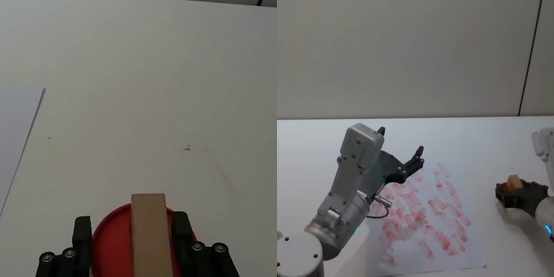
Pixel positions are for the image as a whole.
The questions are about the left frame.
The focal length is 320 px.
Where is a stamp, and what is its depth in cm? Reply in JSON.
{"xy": [150, 242], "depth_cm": 15.3}
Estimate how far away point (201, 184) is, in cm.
21.8
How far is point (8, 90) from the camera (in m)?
0.27
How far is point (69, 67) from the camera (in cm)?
28.6
